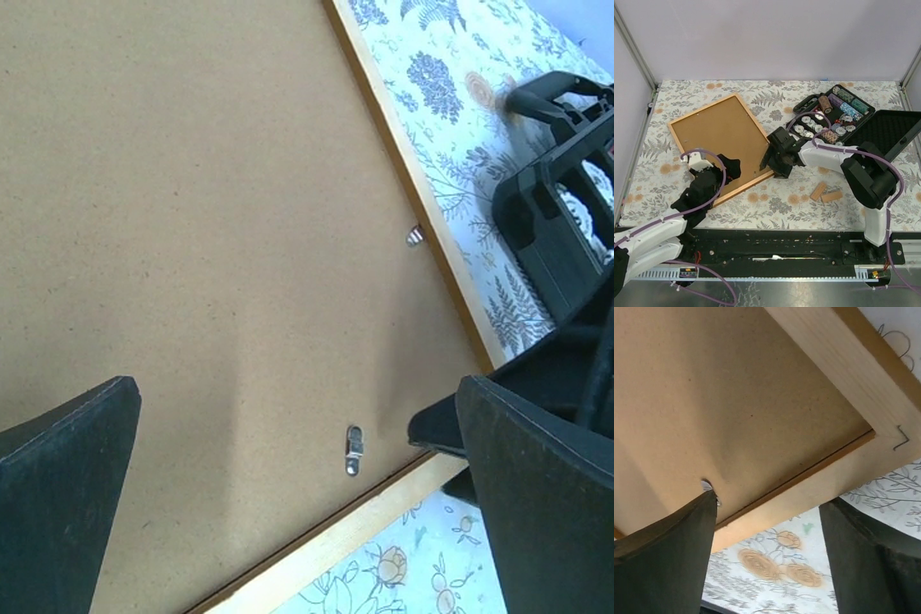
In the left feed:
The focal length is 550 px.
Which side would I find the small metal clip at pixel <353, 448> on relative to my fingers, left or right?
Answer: Right
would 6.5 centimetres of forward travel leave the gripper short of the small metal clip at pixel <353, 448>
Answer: No
